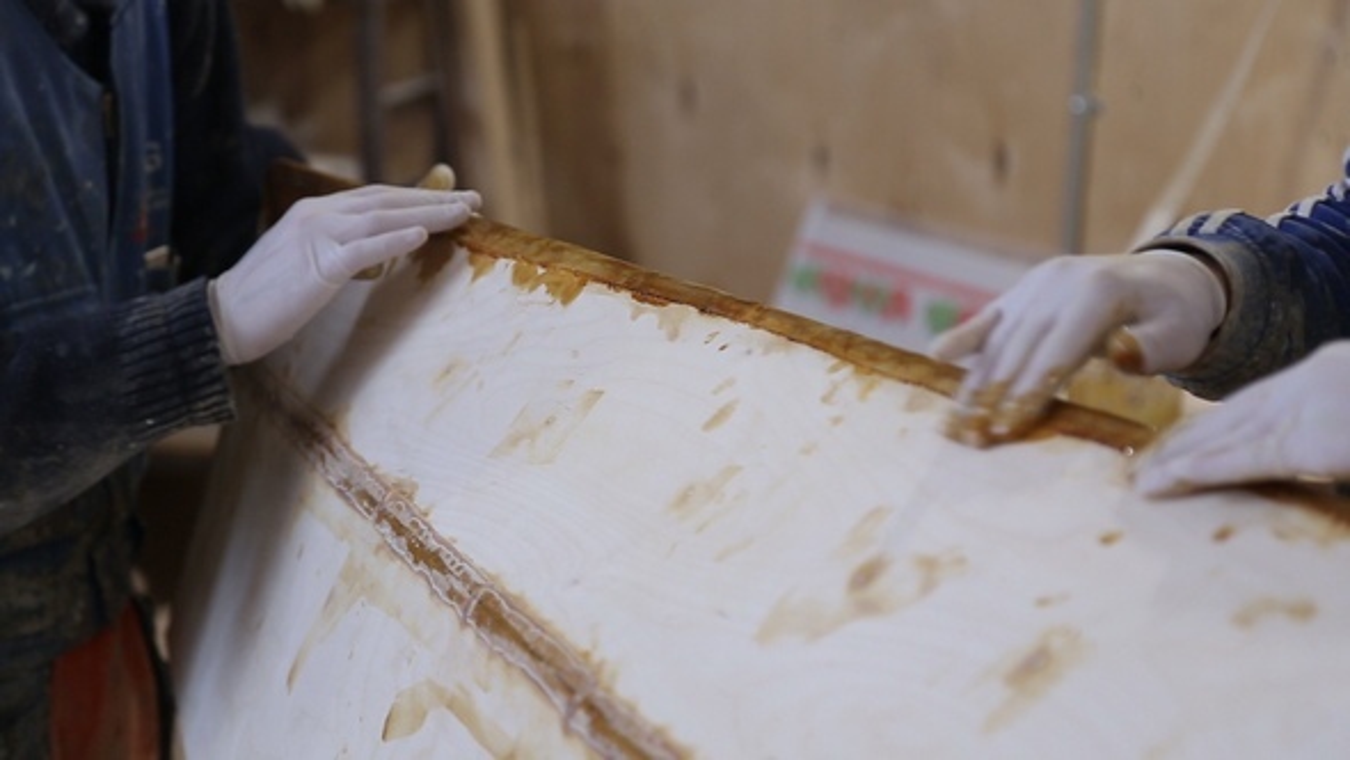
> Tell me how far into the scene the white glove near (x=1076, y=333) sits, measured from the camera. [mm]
approx. 1218 millimeters
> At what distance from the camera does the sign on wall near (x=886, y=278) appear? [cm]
approx. 262.9 centimeters
